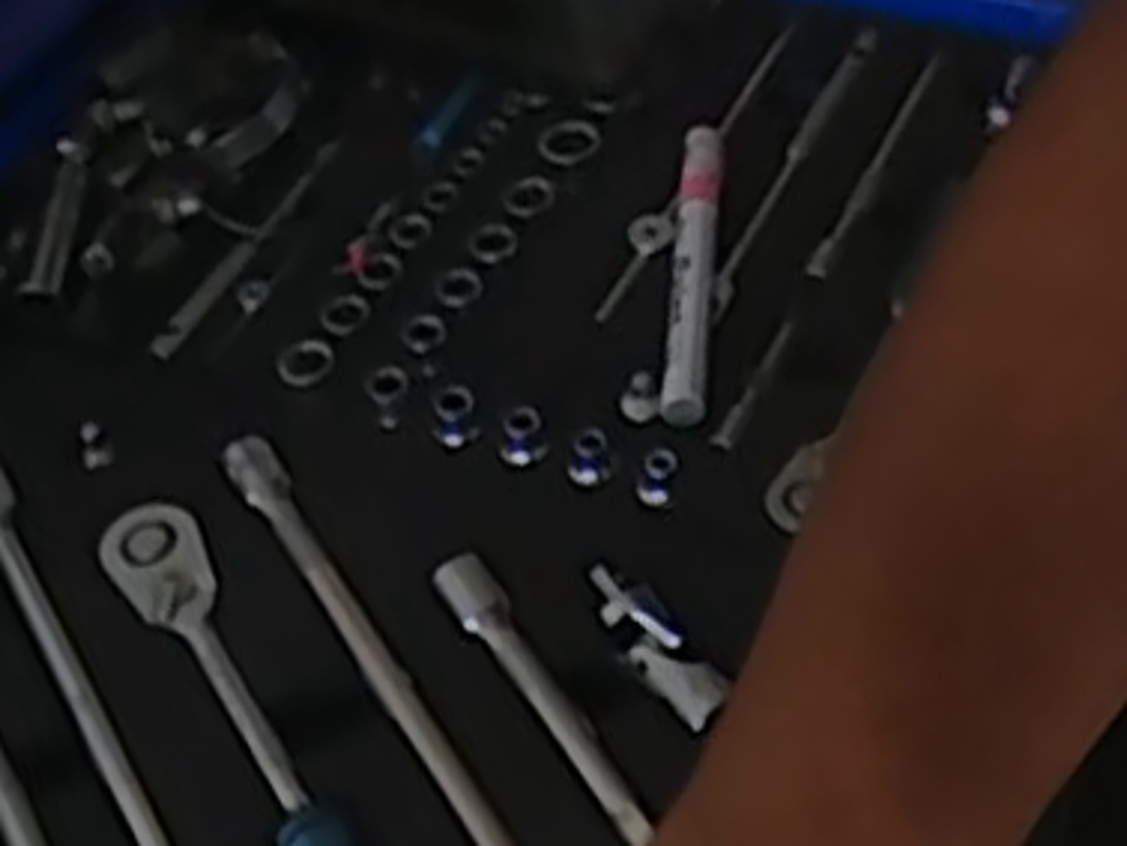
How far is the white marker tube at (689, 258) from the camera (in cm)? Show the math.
Edge pixels: (703, 125), (680, 427)
Actual size ≈ 10.9 cm
Size in the image = √((703 − 680)² + (427 − 125)²) = 303 px
Focal length ≈ 1780 px
Distance from the camera = focal length × actual size ÷ size in the image = 1780 × 10.9 ÷ 303 = 64.0 cm
